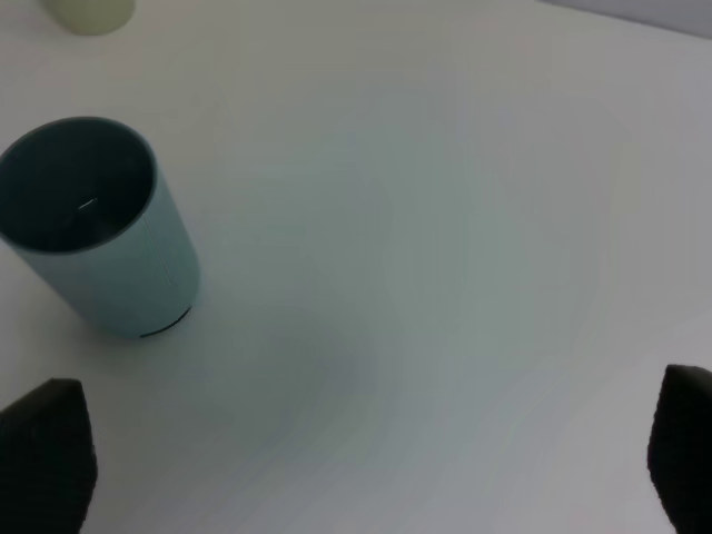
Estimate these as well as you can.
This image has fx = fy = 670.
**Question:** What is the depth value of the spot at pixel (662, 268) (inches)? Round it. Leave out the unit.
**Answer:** 15

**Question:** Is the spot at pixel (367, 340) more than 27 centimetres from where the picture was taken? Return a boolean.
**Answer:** true

